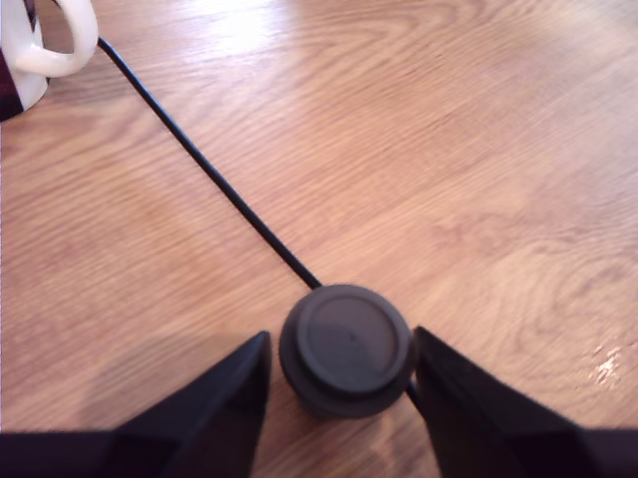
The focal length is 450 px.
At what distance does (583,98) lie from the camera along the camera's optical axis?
10.98 inches

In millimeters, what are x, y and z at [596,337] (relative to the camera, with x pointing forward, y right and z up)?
(180, 109, -40)

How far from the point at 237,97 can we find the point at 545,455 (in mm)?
207

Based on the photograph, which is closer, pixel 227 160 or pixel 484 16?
pixel 227 160

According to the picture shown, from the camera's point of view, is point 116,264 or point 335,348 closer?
point 335,348

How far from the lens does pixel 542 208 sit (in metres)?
0.217

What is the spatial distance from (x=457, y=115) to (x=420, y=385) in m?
0.174

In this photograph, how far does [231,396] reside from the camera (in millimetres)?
96

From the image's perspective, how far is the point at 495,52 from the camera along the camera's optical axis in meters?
0.294

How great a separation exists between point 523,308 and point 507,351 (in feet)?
0.072

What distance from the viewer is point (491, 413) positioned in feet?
0.272

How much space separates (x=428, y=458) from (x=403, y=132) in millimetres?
153

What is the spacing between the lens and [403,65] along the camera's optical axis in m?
0.268

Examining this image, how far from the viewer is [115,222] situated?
0.175 meters

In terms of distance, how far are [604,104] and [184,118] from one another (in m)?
0.249

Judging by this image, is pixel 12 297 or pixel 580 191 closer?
pixel 12 297

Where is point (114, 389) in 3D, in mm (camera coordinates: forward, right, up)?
(141, -65, -47)

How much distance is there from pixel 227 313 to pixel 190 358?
0.020 m

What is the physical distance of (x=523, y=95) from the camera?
270mm

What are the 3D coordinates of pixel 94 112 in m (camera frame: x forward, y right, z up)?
(0.207, -0.104, 0.057)

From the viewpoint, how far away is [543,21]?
0.329 metres

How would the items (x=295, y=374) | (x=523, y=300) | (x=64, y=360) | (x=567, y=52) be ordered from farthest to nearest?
(x=567, y=52) → (x=523, y=300) → (x=64, y=360) → (x=295, y=374)

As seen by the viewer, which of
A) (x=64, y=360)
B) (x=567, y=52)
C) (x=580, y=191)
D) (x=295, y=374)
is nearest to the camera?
(x=295, y=374)
